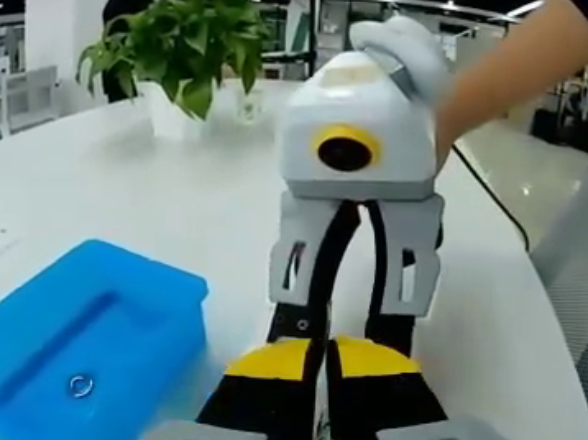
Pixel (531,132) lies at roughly 4653 mm from the camera.
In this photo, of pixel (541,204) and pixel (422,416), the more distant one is pixel (541,204).
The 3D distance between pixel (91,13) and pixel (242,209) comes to 3187 mm.
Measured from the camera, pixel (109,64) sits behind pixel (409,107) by 389 mm.
